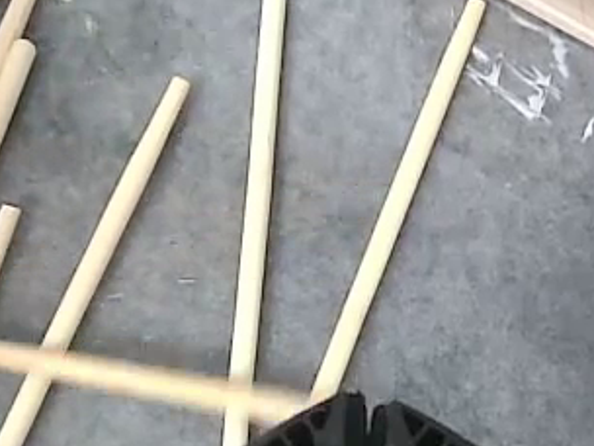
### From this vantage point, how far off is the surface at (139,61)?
Looks like 9.0 in.

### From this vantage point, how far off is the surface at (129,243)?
Looks like 8.8 in.

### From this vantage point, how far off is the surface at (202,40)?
Looks like 9.0 in.

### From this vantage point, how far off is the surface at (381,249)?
Looks like 8.2 in.

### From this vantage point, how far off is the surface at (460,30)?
Looks like 8.4 in.

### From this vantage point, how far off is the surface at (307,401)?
Looks like 8.2 in.

